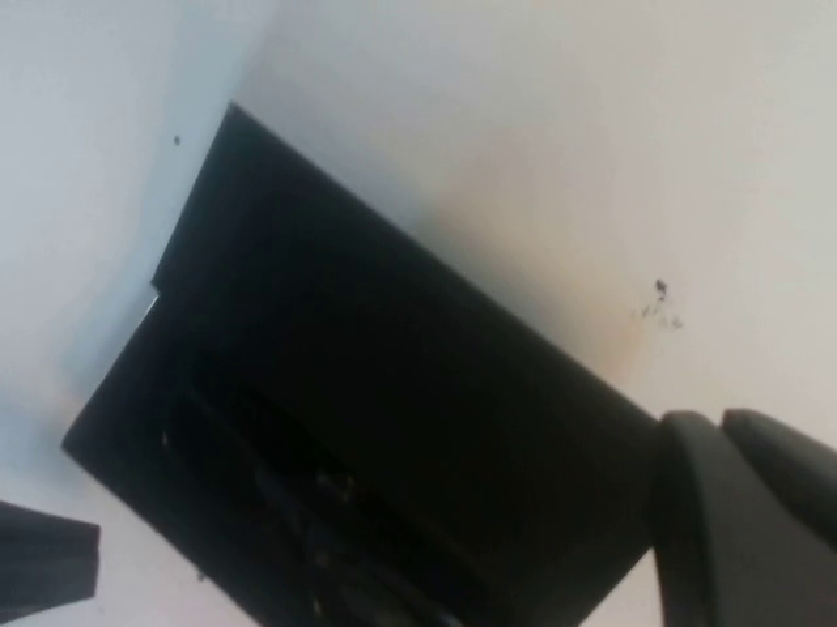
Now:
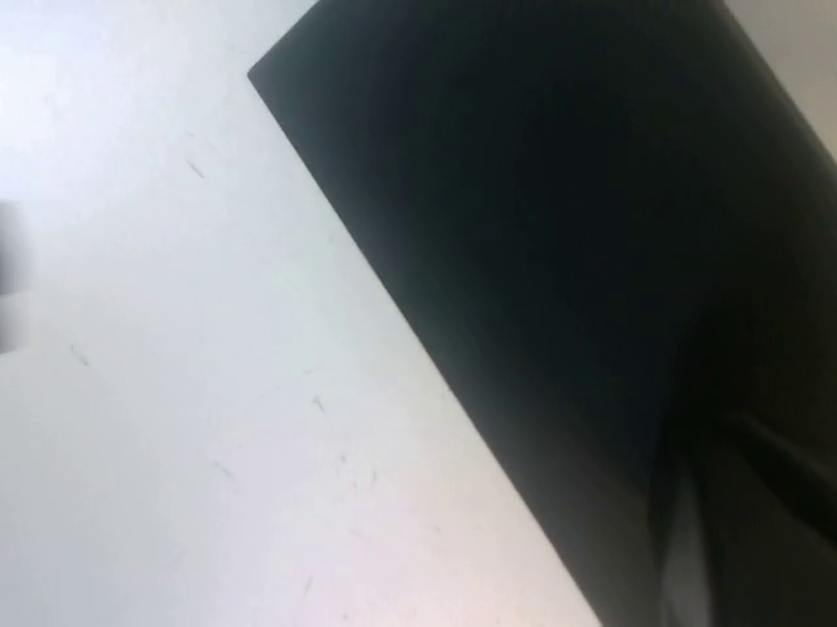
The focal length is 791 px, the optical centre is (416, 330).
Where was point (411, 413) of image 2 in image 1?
[171, 598]
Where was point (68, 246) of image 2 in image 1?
out of view
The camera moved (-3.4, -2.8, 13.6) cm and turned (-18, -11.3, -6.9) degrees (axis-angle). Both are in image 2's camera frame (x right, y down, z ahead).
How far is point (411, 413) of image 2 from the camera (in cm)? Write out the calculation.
Match in image 1: (171, 598)
Lens distortion: small
Corrected for the turn = (171, 598) rotated by (18, 11.3, 6.9) degrees = (329, 315)
Parallax in y = 315 - 413 = -98 px
Pixels from centre = 315 - 330 = -15 px
Depth = (focal length * move down - pixels from centre * move ahead) / parallax = (791 * (-2.8) - (-15) * 13.6) / (-98) = (-2214.8 - (-204)) / (-98) = -2010.8 / (-98) = 20.5 cm
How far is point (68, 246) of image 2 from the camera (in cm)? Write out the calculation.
Match in image 1: out of view, so can't triangulate
Depth ≈ 24.5 cm
